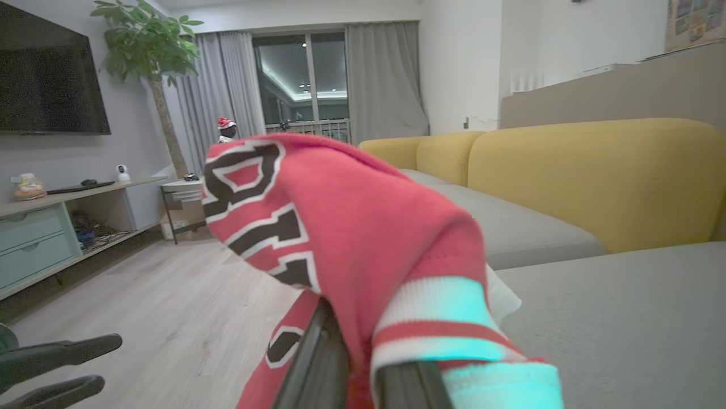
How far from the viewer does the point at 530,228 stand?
0.925 metres

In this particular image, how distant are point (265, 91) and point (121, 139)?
2.015 metres

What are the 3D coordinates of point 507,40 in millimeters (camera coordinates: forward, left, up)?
(1976, -1027, 1169)

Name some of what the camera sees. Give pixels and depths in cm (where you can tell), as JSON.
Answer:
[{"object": "TV stand", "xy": [50, 227], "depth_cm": 145.1}, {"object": "jersey", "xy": [341, 227]}, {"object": "plant", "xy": [147, 50], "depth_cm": 239.6}]

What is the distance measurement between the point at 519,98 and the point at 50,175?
3.090 m

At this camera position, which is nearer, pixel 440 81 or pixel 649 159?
pixel 649 159

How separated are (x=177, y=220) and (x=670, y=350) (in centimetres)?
269.3

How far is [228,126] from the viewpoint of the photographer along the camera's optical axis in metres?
3.422

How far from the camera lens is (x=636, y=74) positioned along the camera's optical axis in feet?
3.298

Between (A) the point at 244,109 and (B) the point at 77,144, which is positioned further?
(A) the point at 244,109

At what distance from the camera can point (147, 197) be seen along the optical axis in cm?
218.4

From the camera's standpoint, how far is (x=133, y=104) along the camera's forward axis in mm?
2588

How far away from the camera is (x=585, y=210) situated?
947 millimetres

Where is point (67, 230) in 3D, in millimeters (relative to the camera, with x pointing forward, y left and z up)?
(1537, 1649, -142)

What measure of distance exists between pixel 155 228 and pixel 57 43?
4.998 feet

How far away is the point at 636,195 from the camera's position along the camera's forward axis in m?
0.784

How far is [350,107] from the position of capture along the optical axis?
3842 mm

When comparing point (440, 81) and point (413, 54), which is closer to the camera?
point (440, 81)
